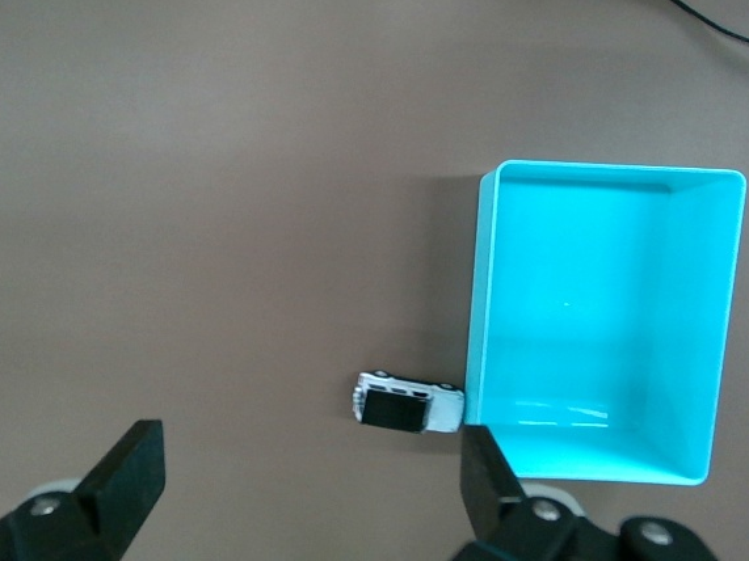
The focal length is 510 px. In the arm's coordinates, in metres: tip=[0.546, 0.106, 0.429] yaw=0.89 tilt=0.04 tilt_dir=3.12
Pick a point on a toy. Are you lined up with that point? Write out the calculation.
Toy: pixel (408, 404)
Spot straight below the gripper: (347, 267)
Offset right in the image ≈ 0.067 m
Offset up in the image ≈ -0.150 m
Image right, in the arm's axes = (cos(yaw), sin(yaw)) = (cos(0.89), sin(0.89)) = (0.629, 0.777)
Image up, in the arm's axes = (-sin(yaw), cos(yaw)) = (-0.777, 0.629)
Move = offset right · image right + offset up · image up = 0.067 · (0.629, 0.777) + (-0.150) · (-0.777, 0.629) = (0.159, -0.042) m
Goal = tip + move = (0.546, 0.106) + (0.159, -0.042) = (0.705, 0.064) m
Distance to move = √(0.159² + (-0.042)²) = 0.164 m
Lined up (within 0.02 m)? 0.164 ≥ 0.02, so no
